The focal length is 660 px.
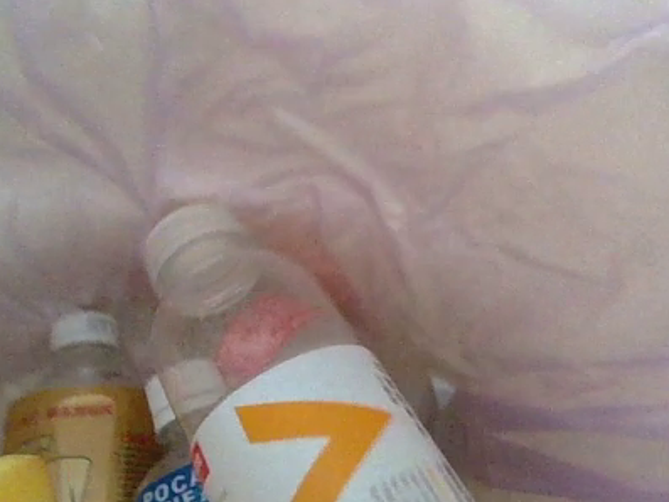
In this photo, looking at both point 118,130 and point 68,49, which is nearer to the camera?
point 68,49

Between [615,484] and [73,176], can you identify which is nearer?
[615,484]

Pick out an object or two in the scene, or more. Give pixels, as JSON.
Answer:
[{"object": "white-labelled bottle", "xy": [341, 492]}]

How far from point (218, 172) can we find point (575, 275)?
4.88 inches

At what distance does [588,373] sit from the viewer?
0.617 feet

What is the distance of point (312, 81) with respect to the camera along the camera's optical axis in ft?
0.613

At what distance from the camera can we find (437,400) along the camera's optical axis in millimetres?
288

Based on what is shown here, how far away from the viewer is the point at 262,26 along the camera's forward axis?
172mm

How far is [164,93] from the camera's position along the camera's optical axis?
0.632 ft

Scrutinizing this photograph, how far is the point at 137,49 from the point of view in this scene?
0.579 feet

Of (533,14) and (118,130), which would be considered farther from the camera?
(118,130)

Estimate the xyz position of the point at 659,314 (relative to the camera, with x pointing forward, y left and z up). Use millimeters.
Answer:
(157, -80, -16)

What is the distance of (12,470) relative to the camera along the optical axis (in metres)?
0.087

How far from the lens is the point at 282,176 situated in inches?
9.16

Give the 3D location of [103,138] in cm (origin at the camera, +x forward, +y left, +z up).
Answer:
(20.4, 6.9, 3.4)

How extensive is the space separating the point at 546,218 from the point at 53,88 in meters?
0.137

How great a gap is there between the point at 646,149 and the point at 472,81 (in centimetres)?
4.6

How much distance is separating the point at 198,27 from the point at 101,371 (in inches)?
7.20
